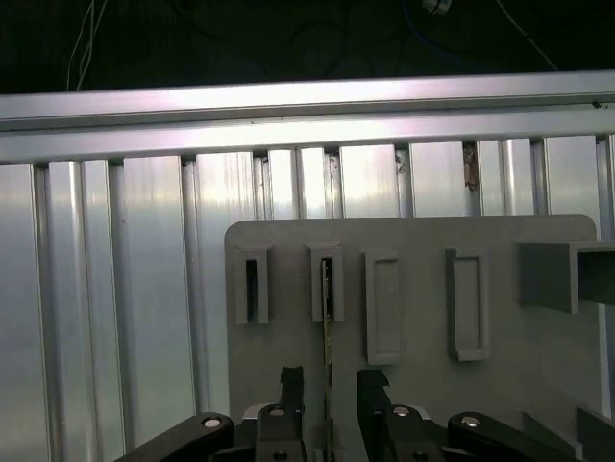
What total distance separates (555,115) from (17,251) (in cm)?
31.2

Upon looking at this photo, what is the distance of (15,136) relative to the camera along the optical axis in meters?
0.205

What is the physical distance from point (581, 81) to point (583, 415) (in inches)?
7.41

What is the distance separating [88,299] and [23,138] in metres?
0.095

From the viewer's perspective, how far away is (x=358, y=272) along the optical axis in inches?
8.03

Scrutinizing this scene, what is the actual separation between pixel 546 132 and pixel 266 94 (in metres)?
0.162

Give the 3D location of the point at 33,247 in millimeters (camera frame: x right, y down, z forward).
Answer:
(-149, 6, 205)

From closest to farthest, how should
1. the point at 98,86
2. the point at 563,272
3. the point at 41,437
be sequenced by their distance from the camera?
the point at 563,272 → the point at 41,437 → the point at 98,86

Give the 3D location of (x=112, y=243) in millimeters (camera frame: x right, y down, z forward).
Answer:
(-106, 4, 208)

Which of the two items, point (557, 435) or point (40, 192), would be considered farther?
point (40, 192)

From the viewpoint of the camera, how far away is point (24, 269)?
0.205m

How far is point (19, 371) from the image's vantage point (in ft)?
0.670

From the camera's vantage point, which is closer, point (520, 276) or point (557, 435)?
point (557, 435)

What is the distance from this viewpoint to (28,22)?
1031mm

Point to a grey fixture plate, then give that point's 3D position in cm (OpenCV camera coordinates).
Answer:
[538, 366], at (12.9, 7.2, 20.9)

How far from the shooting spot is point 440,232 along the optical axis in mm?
207

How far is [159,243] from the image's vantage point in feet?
0.686

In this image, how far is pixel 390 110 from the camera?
0.706 ft
